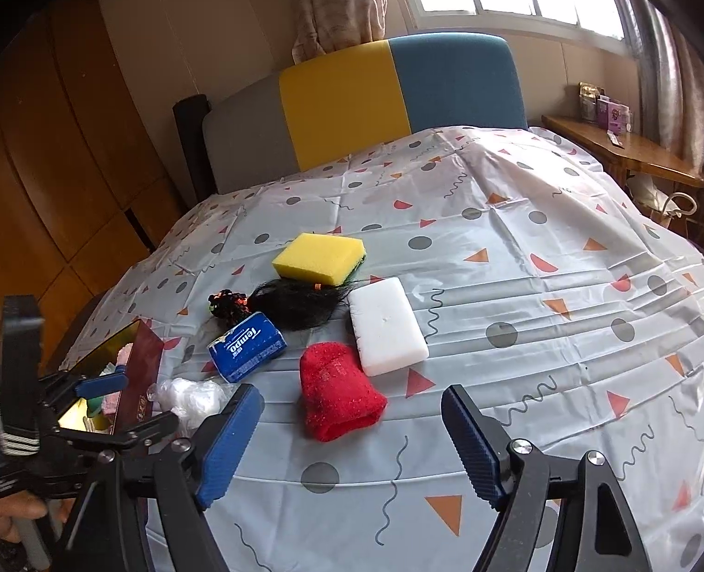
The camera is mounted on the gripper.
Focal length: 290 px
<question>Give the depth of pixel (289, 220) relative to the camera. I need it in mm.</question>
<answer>Around 528 millimeters.</answer>
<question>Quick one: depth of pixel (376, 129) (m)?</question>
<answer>Around 0.773 meters.</answer>
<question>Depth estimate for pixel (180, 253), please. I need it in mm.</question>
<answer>Around 577 millimeters.</answer>
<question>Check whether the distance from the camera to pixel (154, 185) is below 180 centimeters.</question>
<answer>Yep.</answer>
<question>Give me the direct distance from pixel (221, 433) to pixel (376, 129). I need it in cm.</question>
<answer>Around 88.3 centimeters.</answer>
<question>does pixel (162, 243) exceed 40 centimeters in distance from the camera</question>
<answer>Yep.</answer>
